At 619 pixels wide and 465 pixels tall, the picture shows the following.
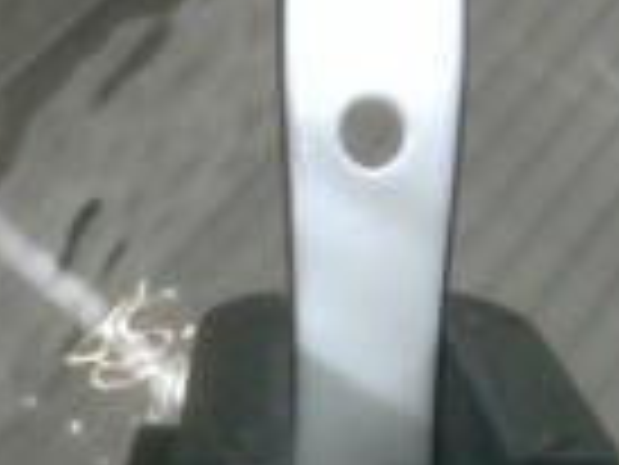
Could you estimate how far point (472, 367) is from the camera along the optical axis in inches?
3.30

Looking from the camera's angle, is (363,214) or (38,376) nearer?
(363,214)

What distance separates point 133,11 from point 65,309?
6.1cm

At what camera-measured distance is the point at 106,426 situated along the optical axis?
194 millimetres

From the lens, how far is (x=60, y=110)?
0.158 metres

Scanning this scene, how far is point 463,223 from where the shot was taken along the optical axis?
21.7 centimetres

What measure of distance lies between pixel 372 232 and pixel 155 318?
0.126 m

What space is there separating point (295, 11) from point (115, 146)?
0.310ft

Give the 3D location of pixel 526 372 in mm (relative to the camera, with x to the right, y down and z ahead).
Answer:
(18, 12, 84)

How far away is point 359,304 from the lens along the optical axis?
0.087 metres

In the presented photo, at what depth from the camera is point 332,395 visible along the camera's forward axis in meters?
0.087

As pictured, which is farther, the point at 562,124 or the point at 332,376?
the point at 562,124

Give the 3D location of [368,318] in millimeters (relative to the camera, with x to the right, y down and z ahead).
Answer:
(5, 8, 87)

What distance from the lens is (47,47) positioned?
0.148 metres

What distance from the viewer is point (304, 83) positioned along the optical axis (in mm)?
87
